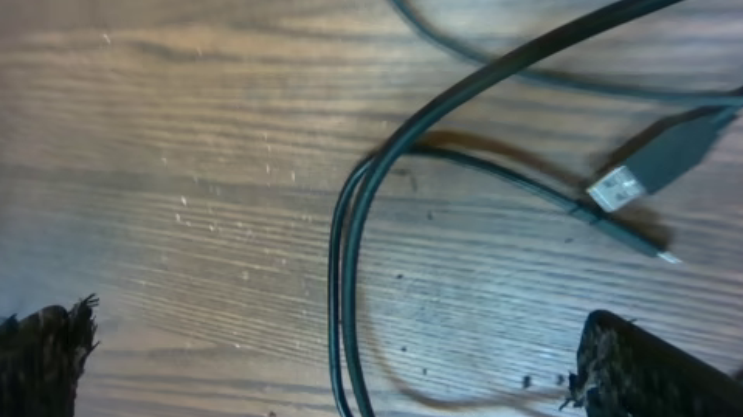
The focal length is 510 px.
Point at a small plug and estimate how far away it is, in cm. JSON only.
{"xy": [663, 152], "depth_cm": 16.2}
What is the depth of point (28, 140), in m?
0.28
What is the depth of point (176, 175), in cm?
25.0
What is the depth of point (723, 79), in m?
0.16
